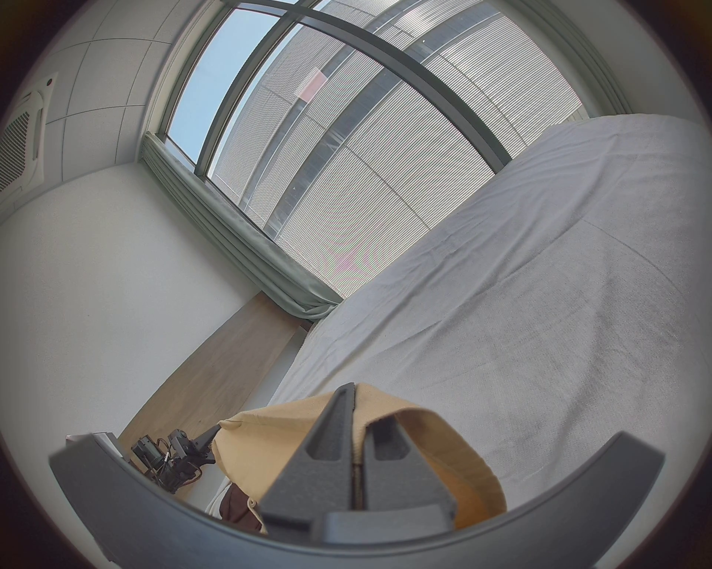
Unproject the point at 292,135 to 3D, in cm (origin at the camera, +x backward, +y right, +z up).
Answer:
(-97.3, -39.2, 92.7)

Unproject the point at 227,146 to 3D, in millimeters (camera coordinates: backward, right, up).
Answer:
(-1081, -969, 1043)

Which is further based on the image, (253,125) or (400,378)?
(253,125)

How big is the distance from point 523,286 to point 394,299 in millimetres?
437

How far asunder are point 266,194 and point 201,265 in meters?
0.701

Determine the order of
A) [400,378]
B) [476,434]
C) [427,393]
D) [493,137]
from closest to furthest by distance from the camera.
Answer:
1. [476,434]
2. [427,393]
3. [400,378]
4. [493,137]

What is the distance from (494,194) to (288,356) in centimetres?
140.6

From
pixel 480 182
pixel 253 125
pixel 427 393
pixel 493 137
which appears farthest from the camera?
pixel 253 125

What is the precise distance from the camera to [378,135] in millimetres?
890

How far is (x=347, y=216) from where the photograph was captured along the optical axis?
114.9cm

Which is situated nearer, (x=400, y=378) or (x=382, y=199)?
(x=400, y=378)

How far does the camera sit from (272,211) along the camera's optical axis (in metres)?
1.244

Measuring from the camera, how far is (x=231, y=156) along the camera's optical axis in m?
1.112

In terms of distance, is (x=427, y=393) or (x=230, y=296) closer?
(x=427, y=393)

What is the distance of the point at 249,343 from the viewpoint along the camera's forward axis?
3.494ft

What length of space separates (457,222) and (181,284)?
1607 mm

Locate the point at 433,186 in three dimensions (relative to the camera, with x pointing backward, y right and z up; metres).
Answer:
(-0.958, 0.432, 0.552)

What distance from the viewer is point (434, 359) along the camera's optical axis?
1.070 ft

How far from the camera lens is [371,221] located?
3.713 feet

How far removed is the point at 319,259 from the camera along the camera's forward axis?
4.370 ft

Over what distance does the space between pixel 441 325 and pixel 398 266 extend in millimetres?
580

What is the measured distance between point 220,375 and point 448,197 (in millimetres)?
1593

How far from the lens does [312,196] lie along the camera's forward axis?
1133mm
